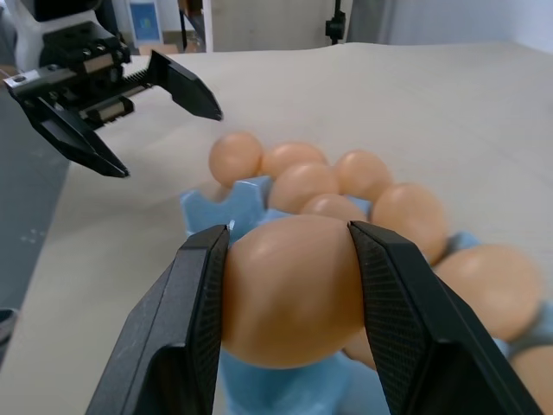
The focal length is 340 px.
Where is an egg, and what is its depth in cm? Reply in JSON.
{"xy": [292, 294], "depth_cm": 8.2}
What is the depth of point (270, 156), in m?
0.257
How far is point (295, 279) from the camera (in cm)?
8.3
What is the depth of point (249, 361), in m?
0.084
